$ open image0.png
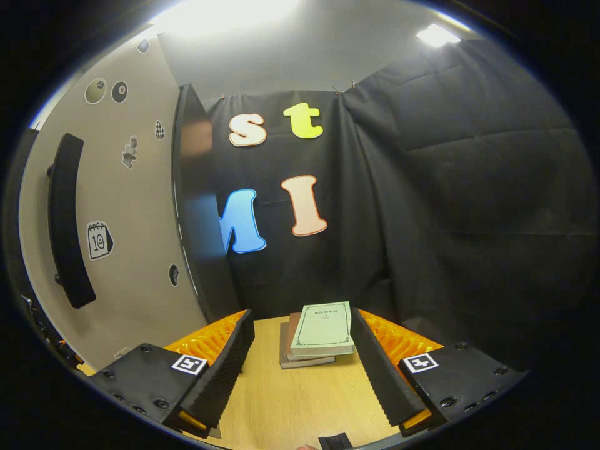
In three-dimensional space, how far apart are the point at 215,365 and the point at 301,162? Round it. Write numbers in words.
Eighty-five centimetres.
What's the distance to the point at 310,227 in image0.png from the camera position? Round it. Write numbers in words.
Eighty-one centimetres.
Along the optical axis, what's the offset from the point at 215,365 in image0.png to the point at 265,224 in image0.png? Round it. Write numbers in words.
Seventy-three centimetres.
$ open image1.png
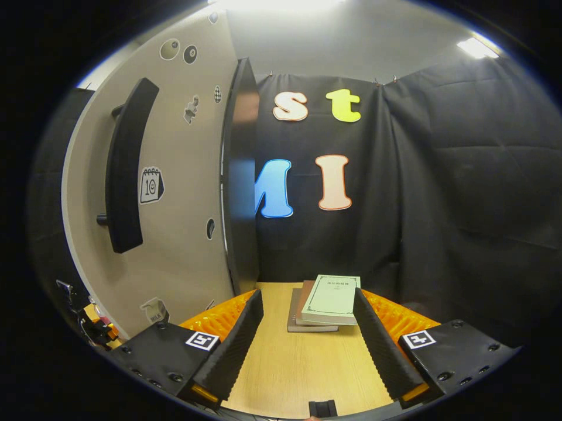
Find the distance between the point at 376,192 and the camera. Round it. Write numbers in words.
Seventy-two centimetres.
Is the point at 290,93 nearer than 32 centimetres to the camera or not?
Nope.
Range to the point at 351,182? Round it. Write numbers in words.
Seventy-seven centimetres.
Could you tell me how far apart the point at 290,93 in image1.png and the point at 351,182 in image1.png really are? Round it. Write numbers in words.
Sixty-one centimetres.
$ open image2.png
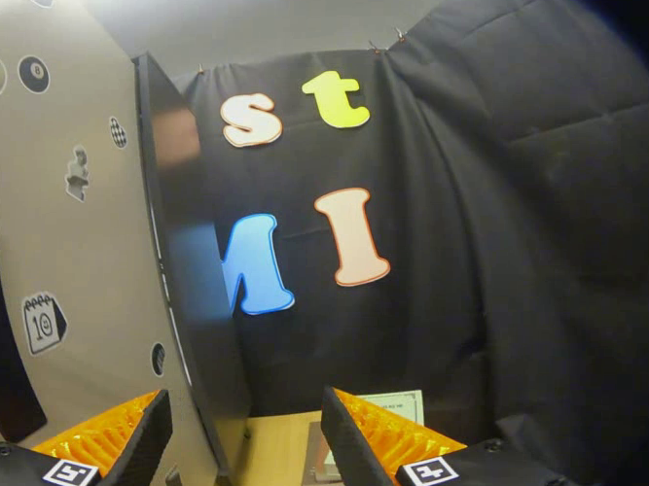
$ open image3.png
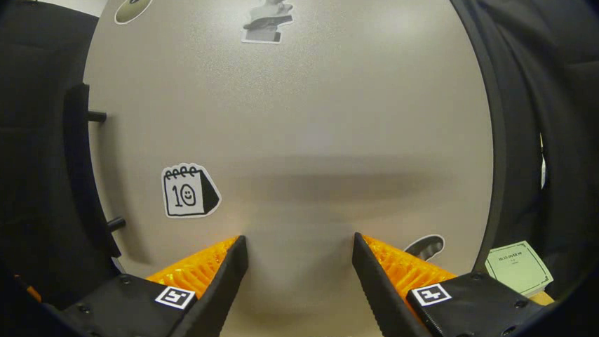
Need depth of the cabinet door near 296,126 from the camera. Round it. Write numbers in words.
Fourteen centimetres.
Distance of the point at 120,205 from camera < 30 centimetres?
Yep.
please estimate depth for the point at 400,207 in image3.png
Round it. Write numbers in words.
Fifteen centimetres.
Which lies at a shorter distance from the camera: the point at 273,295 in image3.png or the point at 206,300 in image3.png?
The point at 206,300 in image3.png.
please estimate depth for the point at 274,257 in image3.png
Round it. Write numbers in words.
Fifteen centimetres.
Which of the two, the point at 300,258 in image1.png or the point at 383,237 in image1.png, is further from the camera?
The point at 300,258 in image1.png.
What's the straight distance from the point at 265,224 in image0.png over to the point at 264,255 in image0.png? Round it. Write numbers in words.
Fifteen centimetres.
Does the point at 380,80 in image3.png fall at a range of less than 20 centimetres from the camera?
Yep.
